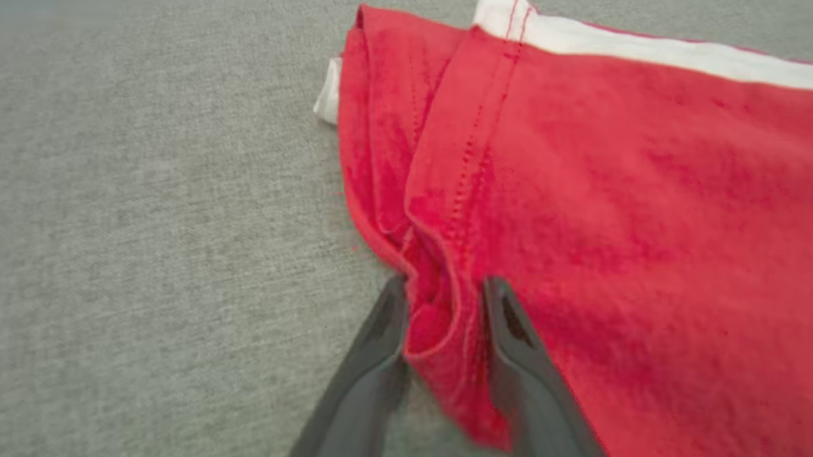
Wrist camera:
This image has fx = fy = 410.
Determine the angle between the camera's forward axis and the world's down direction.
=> 34°.
